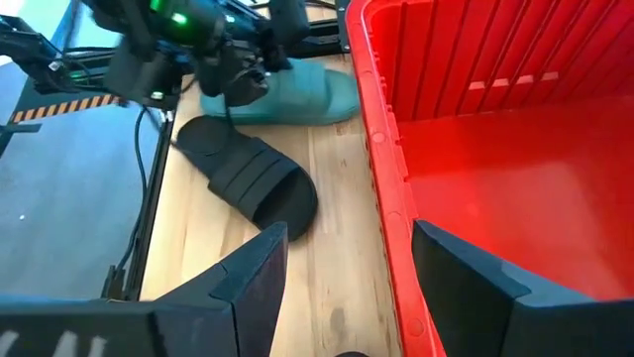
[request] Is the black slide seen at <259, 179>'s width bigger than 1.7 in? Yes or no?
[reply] Yes
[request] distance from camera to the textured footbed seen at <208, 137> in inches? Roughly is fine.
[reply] 18 in
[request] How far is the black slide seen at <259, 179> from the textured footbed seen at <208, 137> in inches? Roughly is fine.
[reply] 5 in
